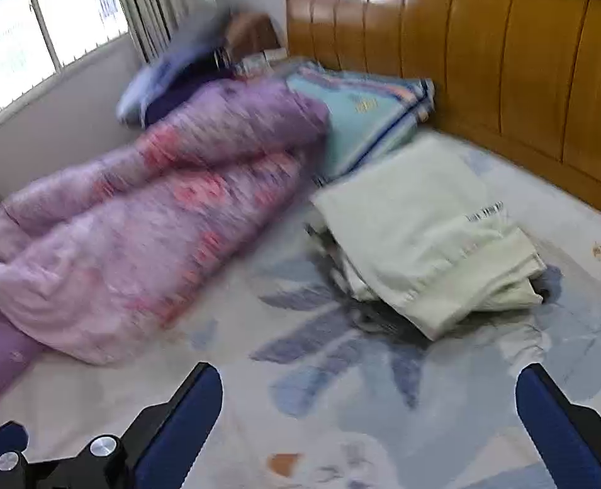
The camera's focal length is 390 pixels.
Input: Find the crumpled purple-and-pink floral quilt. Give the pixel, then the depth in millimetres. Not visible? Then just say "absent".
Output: (114, 242), 837 mm
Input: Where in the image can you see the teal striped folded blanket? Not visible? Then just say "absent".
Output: (367, 116)
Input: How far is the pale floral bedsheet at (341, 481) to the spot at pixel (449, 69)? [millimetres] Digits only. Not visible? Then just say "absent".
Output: 933
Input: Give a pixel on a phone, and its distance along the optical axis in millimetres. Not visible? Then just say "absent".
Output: absent
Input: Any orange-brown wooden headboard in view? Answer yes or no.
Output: yes
